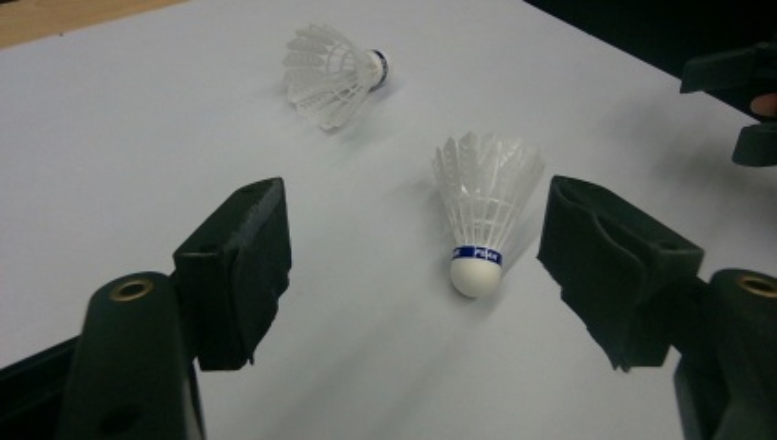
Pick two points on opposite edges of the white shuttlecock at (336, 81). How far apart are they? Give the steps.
Real span ≈ 5.6 cm
Edge pixels: (290, 52), (363, 98)
Span in the image = √((363 − 290)² + (98 − 52)²) = 86 px
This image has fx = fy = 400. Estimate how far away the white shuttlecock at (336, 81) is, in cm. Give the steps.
Depth = focal length × real span ÷ span in the image = 400 × 5.6 ÷ 86 = 26.0 cm
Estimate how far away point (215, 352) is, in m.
0.075
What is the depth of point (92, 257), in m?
0.194
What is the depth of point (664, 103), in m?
0.372
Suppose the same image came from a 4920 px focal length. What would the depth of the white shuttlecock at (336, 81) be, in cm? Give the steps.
Depth = focal length × real span ÷ span in the image = 4920 × 5.6 ÷ 86 = 320.4 cm
